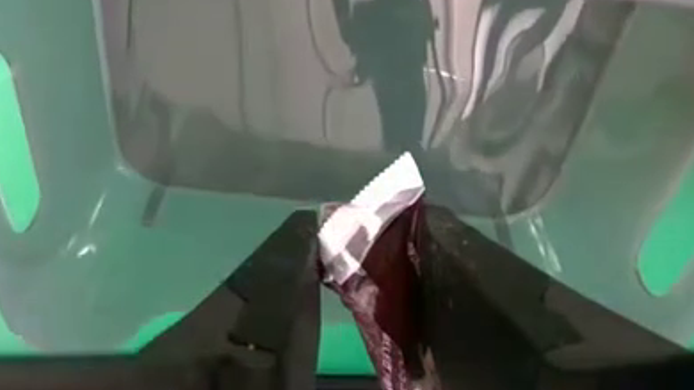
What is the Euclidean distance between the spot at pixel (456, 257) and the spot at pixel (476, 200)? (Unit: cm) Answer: 16.3 centimeters
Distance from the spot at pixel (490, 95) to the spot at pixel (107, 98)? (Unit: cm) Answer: 14.0 centimeters
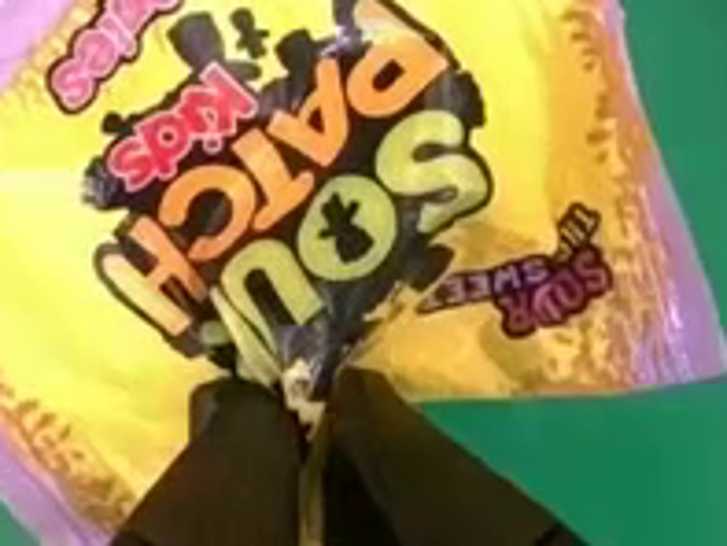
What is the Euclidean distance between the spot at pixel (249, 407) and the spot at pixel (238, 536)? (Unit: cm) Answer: 2.4 centimeters
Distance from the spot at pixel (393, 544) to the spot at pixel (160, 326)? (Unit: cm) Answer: 3.8 centimeters
